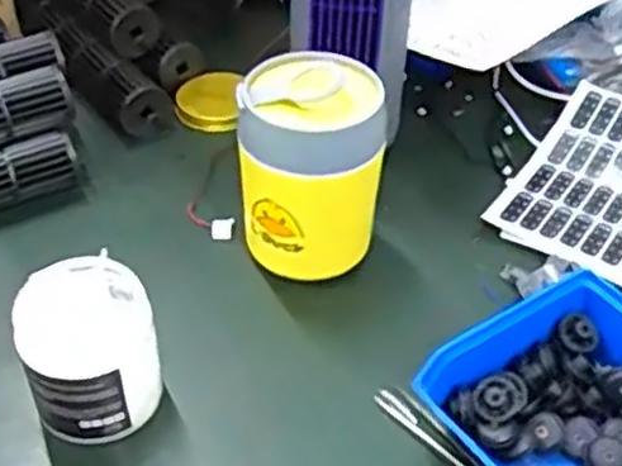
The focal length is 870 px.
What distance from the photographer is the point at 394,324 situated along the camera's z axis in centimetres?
56.1

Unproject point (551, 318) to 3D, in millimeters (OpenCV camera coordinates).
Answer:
(141, 50, 515)

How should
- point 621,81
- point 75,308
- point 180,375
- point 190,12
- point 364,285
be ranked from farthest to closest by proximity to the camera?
point 190,12 → point 621,81 → point 364,285 → point 180,375 → point 75,308

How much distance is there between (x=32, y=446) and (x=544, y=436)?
0.960 ft

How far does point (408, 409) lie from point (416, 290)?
92 millimetres

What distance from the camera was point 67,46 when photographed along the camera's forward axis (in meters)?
0.76

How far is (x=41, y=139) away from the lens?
0.65m

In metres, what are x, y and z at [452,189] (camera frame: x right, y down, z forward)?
(0.108, -0.033, 0.667)

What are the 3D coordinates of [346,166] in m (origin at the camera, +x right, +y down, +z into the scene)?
(0.021, -0.040, 0.528)

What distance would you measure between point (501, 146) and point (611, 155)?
0.09 meters

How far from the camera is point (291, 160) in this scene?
52.9cm

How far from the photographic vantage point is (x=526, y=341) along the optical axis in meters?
0.51

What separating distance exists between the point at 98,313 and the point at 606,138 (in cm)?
43.5

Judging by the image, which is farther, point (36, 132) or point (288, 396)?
point (36, 132)

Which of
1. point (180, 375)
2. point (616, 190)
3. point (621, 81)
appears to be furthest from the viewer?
point (621, 81)

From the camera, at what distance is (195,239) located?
24.80 inches

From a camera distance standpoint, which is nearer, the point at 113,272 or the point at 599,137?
the point at 113,272

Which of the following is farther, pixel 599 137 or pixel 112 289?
pixel 599 137

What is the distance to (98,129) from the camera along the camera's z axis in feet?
2.30

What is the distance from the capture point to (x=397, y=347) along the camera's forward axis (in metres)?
0.54

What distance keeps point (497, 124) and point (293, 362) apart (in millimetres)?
301

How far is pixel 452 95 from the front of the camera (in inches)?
30.28

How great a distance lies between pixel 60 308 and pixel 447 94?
0.42m
